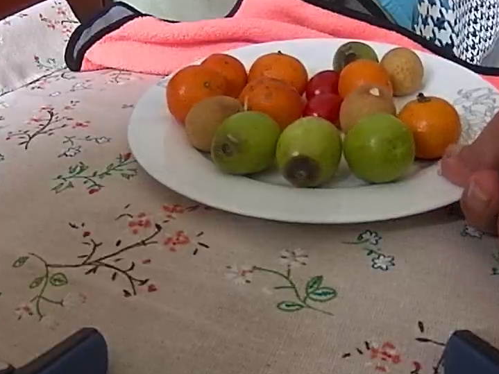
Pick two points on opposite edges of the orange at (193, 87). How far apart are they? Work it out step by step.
True size ≈ 3.2 cm
Edges: (167, 105), (218, 71)
Apparent size = √((218 - 167)² + (105 - 71)²) = 61 px
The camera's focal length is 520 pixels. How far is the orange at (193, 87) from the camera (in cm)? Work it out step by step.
Distance from the camera = focal length · true size / apparent size = 520 · 3.2 / 61 = 27.3 cm
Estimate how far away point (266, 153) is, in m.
0.221
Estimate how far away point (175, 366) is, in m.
0.152
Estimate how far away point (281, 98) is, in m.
0.249
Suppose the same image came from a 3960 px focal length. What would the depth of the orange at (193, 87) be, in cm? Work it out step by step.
Distance from the camera = focal length · true size / apparent size = 3960 · 3.2 / 61 = 207.7 cm
